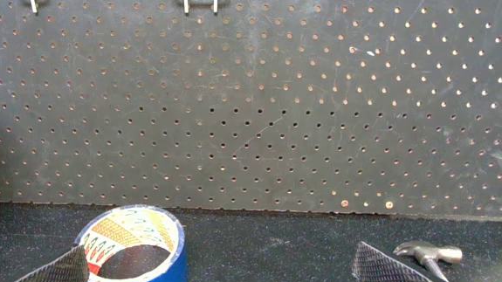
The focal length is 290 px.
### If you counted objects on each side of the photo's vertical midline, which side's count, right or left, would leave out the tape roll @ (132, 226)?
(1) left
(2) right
(2) right

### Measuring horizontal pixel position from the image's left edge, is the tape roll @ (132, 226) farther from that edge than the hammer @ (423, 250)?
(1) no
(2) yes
(1) no

